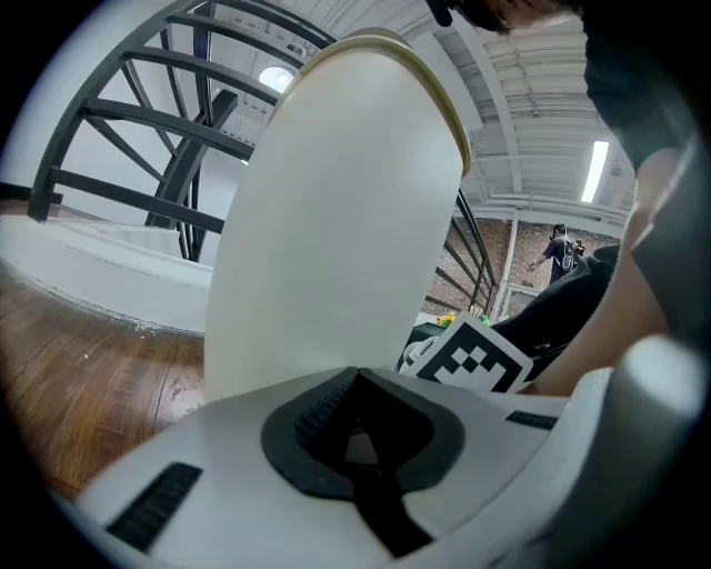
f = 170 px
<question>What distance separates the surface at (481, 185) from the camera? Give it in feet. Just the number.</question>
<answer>10.5</answer>
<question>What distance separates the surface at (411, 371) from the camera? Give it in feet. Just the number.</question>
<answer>0.4</answer>
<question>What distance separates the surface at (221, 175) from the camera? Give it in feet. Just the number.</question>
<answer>9.7</answer>
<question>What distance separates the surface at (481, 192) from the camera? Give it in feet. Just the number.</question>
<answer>11.1</answer>
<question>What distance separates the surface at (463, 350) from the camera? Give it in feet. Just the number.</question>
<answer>0.3</answer>
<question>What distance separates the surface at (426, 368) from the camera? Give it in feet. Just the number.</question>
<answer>0.3</answer>
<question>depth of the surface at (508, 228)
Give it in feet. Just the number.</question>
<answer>11.1</answer>
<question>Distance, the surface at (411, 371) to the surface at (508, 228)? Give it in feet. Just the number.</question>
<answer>17.4</answer>
